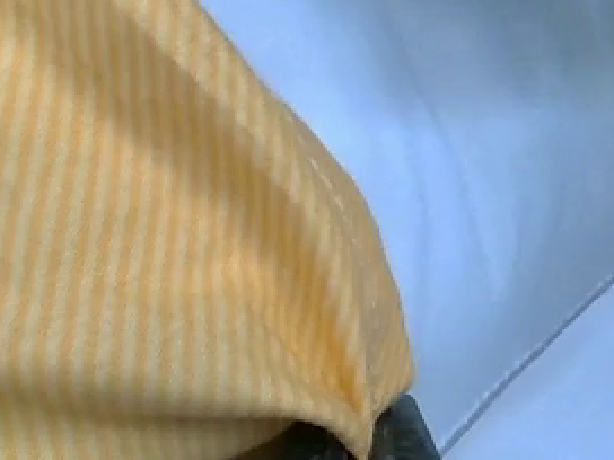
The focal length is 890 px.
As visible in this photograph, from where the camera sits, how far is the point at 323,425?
118 millimetres

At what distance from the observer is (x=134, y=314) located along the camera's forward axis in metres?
0.14

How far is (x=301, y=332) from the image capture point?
13.5 centimetres

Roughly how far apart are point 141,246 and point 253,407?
3.5cm

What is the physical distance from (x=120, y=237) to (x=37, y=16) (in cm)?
4.2

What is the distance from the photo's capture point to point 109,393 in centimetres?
13.3

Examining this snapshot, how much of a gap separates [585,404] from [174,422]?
0.971ft

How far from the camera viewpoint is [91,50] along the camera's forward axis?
0.15 meters

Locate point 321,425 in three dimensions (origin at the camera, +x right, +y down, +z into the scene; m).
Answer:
(0.002, 0.027, 0.119)

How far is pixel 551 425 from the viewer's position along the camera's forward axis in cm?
37.5

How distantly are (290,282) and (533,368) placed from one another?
0.27 metres

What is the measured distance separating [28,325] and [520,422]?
0.903 feet

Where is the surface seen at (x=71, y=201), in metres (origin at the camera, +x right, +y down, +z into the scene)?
(-0.038, -0.004, 0.148)

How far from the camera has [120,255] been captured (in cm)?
14.4

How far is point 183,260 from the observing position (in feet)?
0.47

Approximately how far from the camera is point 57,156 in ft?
0.49

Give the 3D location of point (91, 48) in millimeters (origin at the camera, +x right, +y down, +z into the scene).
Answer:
(-35, -30, 155)
